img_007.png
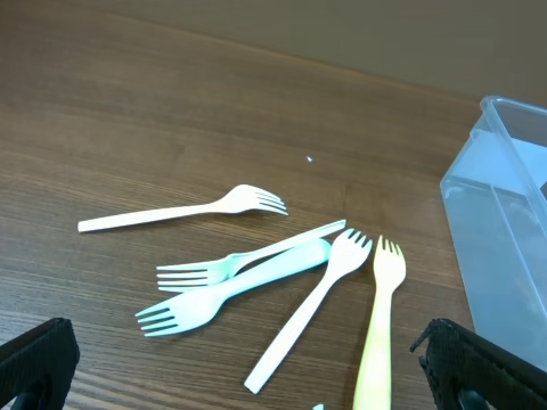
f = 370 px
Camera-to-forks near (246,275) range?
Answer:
10.2 in
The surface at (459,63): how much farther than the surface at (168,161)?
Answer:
8.5 in
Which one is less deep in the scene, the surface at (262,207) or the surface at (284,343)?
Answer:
the surface at (284,343)
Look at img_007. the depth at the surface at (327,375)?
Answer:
9.1 in
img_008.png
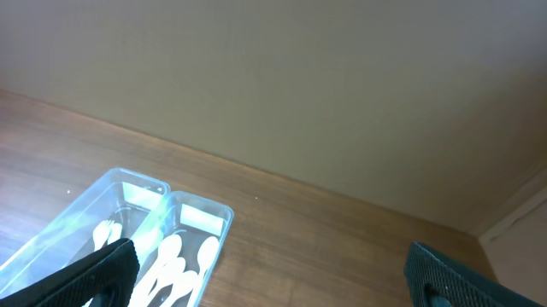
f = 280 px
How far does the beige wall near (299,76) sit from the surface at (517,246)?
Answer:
25.5 in
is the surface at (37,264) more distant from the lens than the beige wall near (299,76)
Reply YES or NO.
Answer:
NO
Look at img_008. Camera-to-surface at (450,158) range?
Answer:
24.7 in
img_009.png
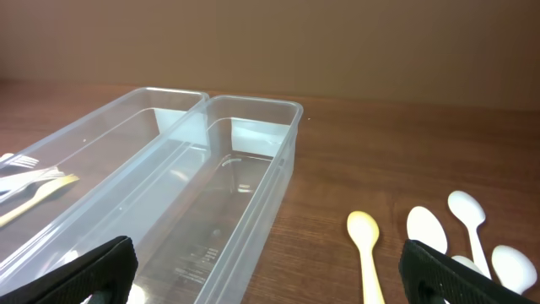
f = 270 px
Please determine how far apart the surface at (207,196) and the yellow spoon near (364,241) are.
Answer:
7.9 in
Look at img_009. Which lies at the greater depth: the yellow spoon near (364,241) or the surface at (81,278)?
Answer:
the yellow spoon near (364,241)
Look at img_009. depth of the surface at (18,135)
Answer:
20.6 in
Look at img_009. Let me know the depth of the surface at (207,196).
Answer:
14.2 in
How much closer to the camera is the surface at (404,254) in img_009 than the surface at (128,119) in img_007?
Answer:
10.9 in
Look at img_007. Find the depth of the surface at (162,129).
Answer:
14.6 in
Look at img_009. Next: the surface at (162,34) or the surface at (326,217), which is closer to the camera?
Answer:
the surface at (326,217)
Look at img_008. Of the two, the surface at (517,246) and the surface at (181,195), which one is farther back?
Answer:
the surface at (517,246)
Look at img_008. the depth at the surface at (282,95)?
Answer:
24.5 in
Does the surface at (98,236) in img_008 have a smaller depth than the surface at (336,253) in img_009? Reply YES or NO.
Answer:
NO
